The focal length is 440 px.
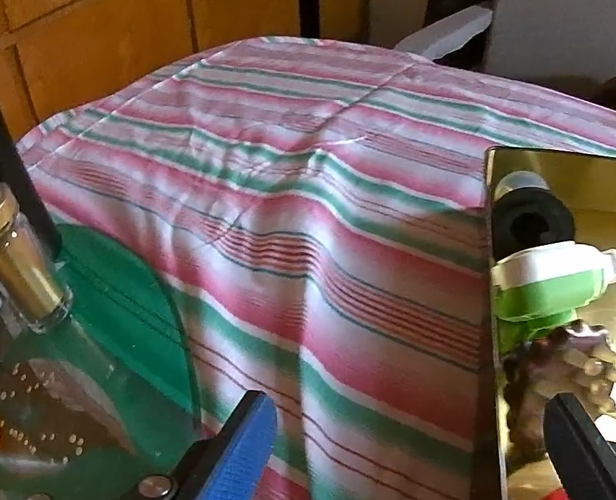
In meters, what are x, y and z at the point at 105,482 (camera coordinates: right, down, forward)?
(-0.121, 0.123, 0.205)

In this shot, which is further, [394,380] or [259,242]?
[259,242]

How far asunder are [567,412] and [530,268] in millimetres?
122

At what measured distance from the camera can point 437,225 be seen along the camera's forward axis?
32.0 cm

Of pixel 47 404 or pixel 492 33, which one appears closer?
pixel 47 404

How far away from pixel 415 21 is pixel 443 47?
689 millimetres

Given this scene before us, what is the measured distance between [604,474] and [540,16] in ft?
3.57

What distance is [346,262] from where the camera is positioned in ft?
0.98

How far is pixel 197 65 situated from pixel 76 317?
0.52 m

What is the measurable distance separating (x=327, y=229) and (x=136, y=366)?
16.0 cm

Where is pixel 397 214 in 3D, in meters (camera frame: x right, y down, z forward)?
(0.069, -0.028, 0.335)

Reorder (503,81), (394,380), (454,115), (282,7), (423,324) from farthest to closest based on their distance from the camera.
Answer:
1. (282,7)
2. (503,81)
3. (454,115)
4. (423,324)
5. (394,380)

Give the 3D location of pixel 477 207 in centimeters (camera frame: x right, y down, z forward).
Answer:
(13.2, -3.4, 32.8)

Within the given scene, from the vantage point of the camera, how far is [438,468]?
0.609 feet

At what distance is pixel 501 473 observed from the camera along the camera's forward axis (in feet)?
0.44

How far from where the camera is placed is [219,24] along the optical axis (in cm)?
90.7

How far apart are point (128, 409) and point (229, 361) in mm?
71

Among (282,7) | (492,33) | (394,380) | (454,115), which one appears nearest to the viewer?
(394,380)

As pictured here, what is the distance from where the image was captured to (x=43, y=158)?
20.47 inches

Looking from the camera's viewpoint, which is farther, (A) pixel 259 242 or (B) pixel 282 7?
(B) pixel 282 7

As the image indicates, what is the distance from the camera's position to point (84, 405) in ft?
0.80

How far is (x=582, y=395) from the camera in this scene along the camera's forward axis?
0.15m

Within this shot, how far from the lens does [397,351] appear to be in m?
0.24
